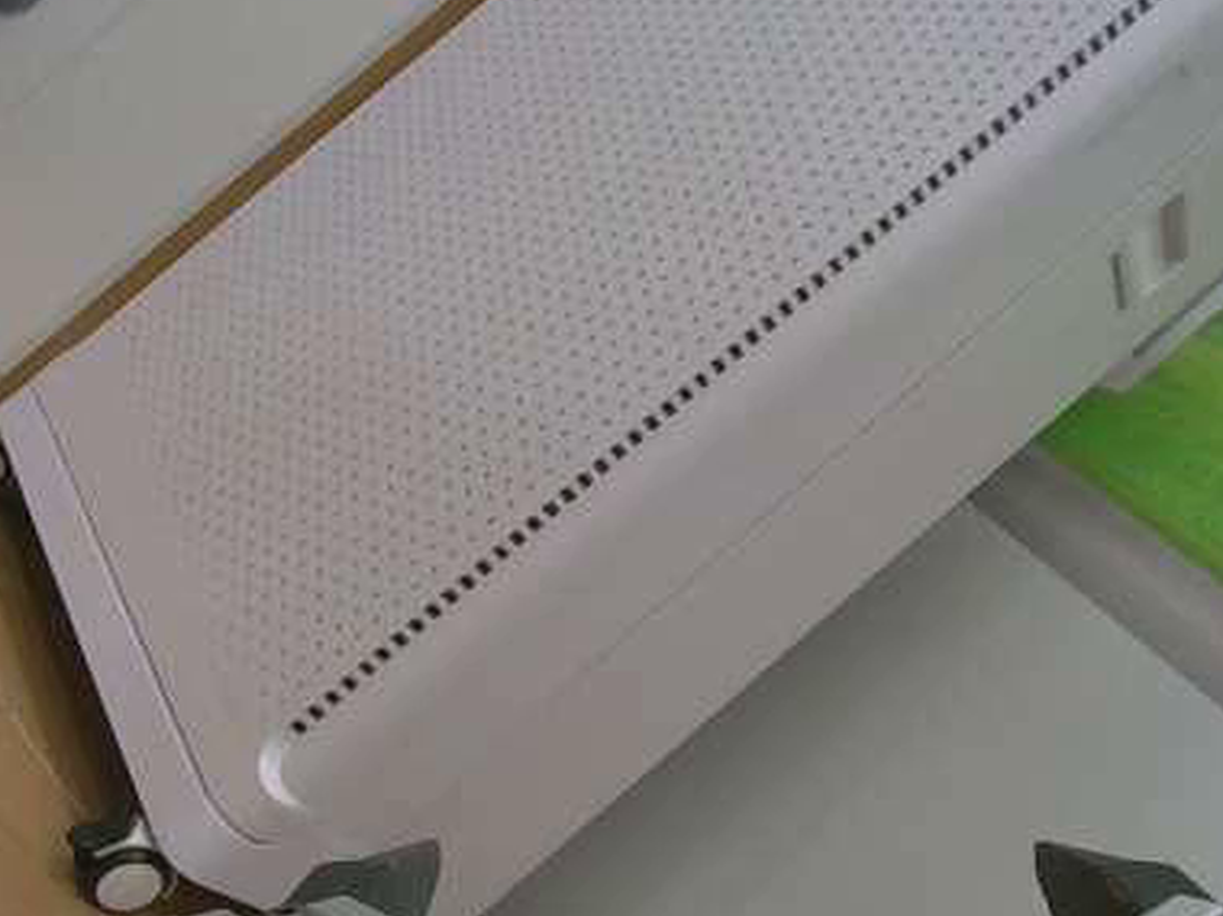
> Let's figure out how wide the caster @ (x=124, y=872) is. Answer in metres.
approx. 0.047m
